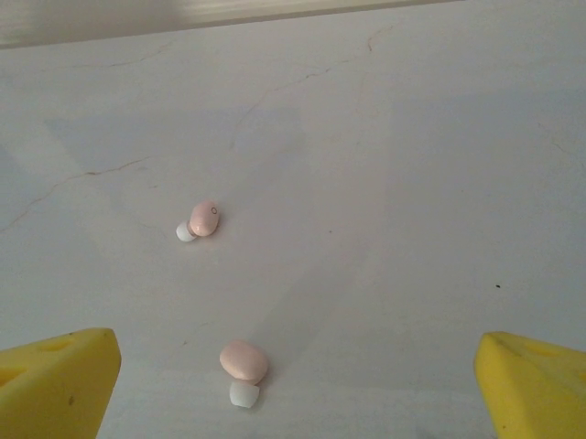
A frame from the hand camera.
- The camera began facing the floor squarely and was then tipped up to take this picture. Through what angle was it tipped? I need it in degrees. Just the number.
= 39
